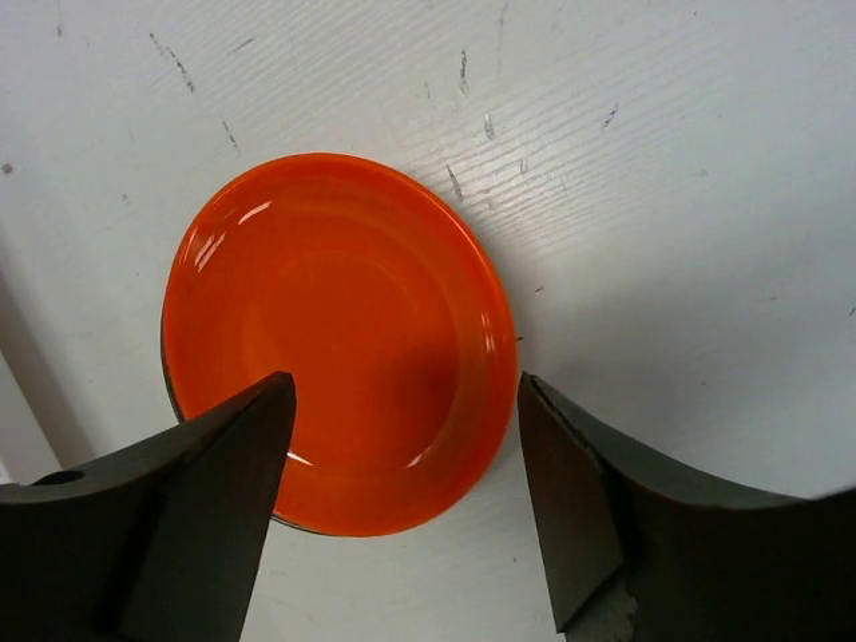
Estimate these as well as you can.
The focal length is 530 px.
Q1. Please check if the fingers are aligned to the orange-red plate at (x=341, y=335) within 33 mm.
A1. No

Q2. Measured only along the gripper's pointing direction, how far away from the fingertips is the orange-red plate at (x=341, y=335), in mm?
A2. 53

